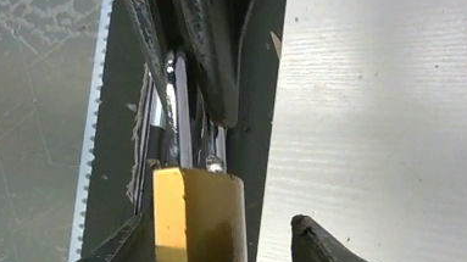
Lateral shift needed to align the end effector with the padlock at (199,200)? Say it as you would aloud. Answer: five millimetres left
